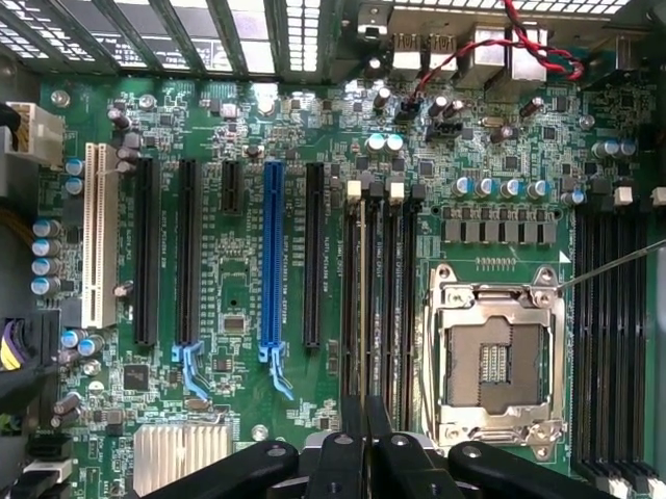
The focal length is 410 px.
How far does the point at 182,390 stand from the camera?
0.205 m

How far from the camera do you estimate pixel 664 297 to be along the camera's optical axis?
0.222 metres

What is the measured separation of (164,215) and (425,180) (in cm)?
13.4

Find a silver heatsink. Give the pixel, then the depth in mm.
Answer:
(177, 457), 199 mm

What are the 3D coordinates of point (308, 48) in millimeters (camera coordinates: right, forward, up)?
(-10, 175, 89)

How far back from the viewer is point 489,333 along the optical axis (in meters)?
0.213

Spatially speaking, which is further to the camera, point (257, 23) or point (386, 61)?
point (386, 61)

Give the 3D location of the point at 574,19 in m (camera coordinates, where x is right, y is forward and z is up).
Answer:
(0.109, 0.183, 0.106)

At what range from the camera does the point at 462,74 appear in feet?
0.665

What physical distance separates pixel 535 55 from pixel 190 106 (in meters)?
0.159

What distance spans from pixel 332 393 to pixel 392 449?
0.359 feet

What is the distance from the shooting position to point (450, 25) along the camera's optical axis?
0.189 metres

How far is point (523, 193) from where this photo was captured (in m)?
0.218

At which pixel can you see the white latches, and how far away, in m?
[354,188], 0.192 m

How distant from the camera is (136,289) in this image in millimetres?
197

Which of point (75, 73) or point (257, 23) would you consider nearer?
point (257, 23)

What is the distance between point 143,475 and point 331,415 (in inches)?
3.75

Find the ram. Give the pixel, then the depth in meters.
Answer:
[361,311], 0.203 meters

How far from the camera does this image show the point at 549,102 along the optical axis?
21.9 cm

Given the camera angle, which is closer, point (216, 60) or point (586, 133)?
point (216, 60)
